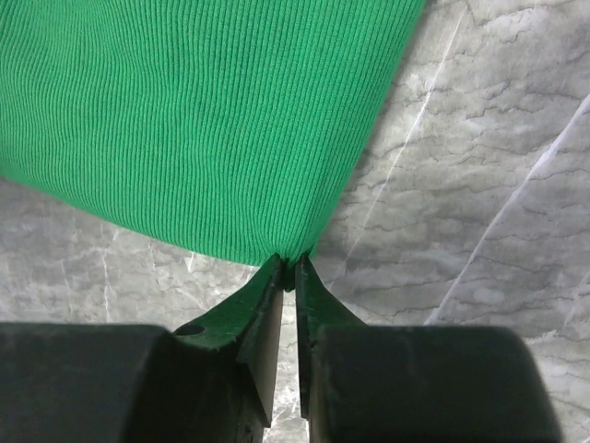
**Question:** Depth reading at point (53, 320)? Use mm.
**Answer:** 232 mm.

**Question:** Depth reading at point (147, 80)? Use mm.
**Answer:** 140 mm.

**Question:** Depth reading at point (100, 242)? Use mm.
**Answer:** 190 mm.

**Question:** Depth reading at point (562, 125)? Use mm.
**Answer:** 107 mm.

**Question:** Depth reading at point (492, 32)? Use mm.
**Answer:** 104 mm.

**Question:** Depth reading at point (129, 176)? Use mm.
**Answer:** 155 mm.

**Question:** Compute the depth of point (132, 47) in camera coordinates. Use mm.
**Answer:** 136 mm.

